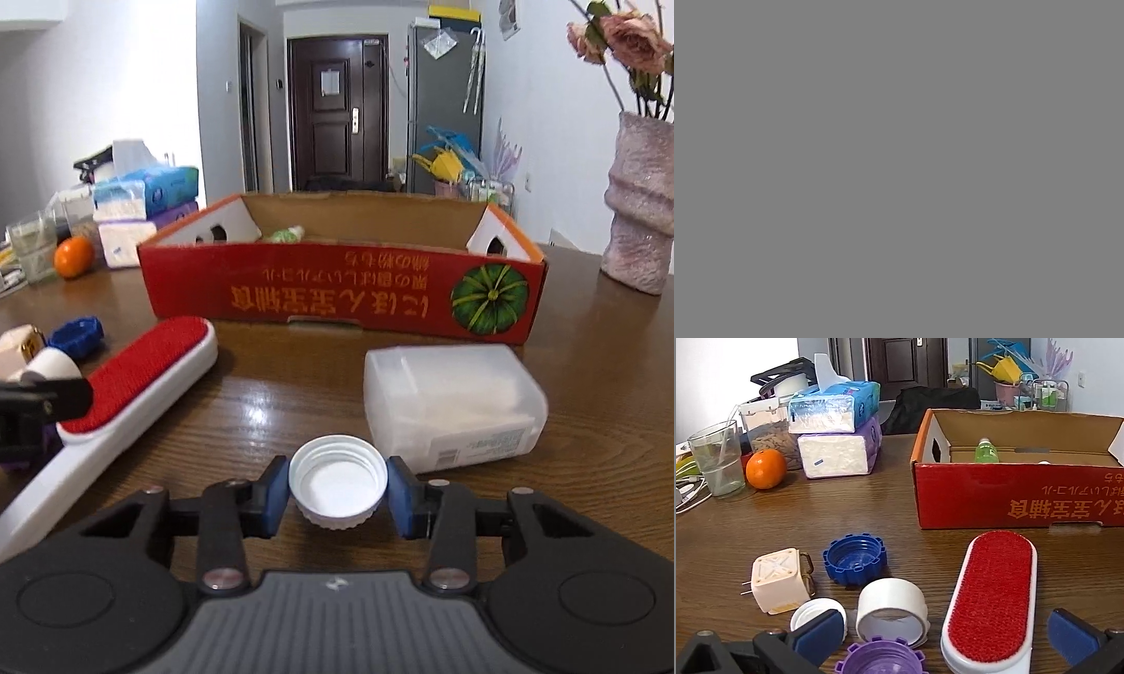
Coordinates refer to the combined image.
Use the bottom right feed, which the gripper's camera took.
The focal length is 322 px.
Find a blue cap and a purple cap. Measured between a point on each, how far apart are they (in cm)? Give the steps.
Blue cap: at (853, 557), depth: about 28.1 cm
Purple cap: at (881, 671), depth: about 17.1 cm
Difference across the image: about 7.4 cm
Depth difference = 28.1 - 17.1 = 11.0 cm
Total distance = sqrt(difference across the image^2 + depth difference^2) = sqrt(7.4^2 + 11.0^2) = 13.3 cm
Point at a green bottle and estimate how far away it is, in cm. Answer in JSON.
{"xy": [986, 452], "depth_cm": 41.7}
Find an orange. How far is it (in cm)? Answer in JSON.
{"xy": [765, 470], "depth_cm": 40.5}
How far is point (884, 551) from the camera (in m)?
0.263
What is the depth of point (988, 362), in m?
2.581
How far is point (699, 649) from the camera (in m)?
0.070
